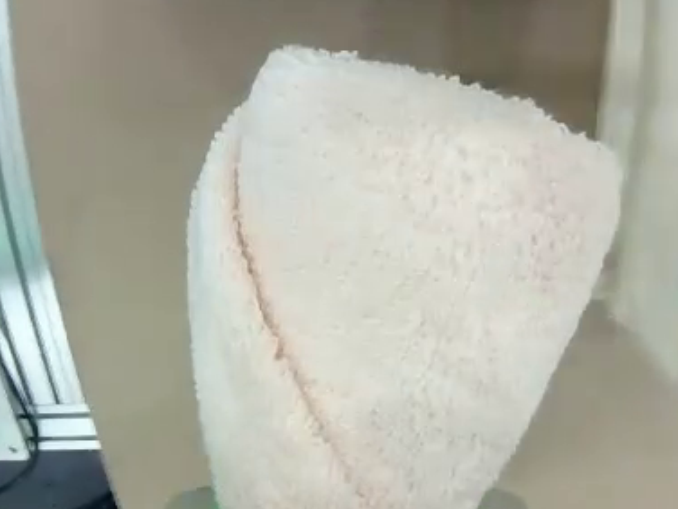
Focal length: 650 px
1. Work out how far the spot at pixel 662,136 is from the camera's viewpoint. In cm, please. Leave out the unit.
27.8
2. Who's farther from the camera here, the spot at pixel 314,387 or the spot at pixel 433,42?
spot at pixel 433,42
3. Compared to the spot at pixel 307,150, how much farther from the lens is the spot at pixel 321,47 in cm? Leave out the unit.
21.9
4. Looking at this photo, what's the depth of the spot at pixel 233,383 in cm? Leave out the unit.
9.9
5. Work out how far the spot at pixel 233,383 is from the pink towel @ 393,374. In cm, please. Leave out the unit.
2.5
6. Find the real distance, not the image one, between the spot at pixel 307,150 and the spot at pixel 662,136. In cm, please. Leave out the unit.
24.3
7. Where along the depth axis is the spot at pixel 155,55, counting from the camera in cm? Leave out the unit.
30.9
